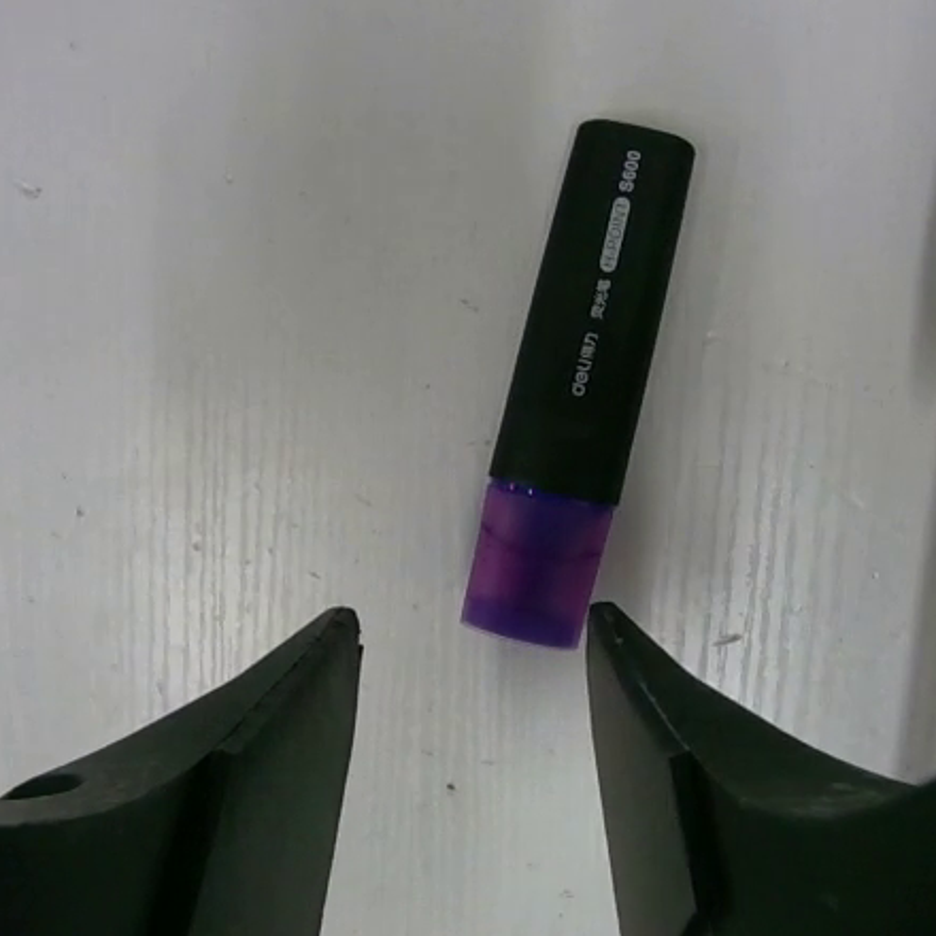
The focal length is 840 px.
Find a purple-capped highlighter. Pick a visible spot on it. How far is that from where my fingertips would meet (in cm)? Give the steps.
Where the fingertips would meet: pixel (472, 625), depth ≈ 14.9 cm
Purple-capped highlighter: pixel (562, 452), depth ≈ 16.9 cm
Ahead = object depth - fingertip depth = 16.9 - 14.9 = 2.0 cm
Right of the fingertips ≈ 1.7 cm
Down from the fingertips ≈ -3.2 cm
Straight-line distance = √(ahead² + right² + down²) = √(2.0² + 1.7² + (-3.2)²) = 4.1 cm
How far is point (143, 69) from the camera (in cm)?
17.5
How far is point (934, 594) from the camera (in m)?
0.179
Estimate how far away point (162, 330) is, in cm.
18.4
